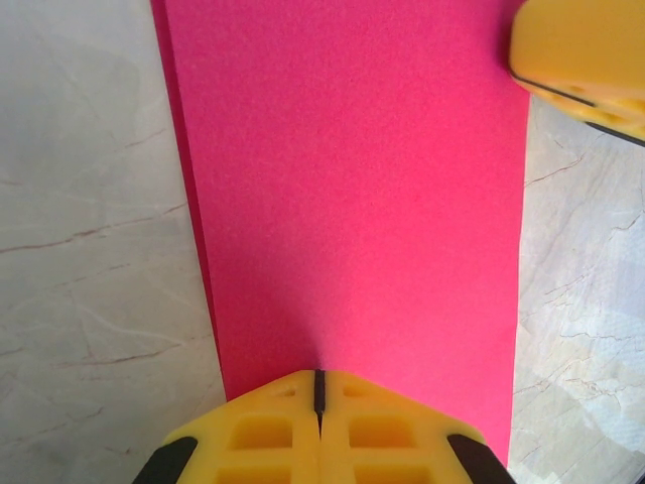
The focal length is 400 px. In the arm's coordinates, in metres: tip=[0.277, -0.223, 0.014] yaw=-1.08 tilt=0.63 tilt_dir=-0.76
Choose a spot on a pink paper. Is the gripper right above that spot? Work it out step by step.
Pink paper: at (353, 148)
Where the gripper would land: (316, 389)
Gap right in the picture: about 0.008 m
Gap up in the picture: about 0.056 m
Picture right, in the arm's axes = (cos(yaw), sin(yaw)) = (cos(-1.08), sin(-1.08)) = (0.471, -0.882)
Picture up, in the arm's axes = (-sin(yaw), cos(yaw)) = (0.882, 0.471)
Move = gap right * picture right + gap up * picture up = 0.008 * (0.471, -0.882) + 0.056 * (0.882, 0.471) = (0.053, 0.019) m
Goal = tip + move = (0.277, -0.223) + (0.053, 0.019) = (0.330, -0.204) m
Distance to move = sqrt(0.053^2 + 0.019^2) = 0.056 m
Lined up (within 0.02 m)? 0.056 >= 0.02, so no
